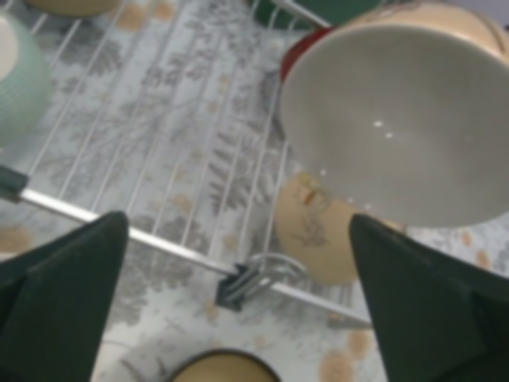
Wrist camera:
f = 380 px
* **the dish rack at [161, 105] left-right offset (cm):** left: 7.8
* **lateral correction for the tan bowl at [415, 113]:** right
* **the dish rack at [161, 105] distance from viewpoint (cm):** 37.5
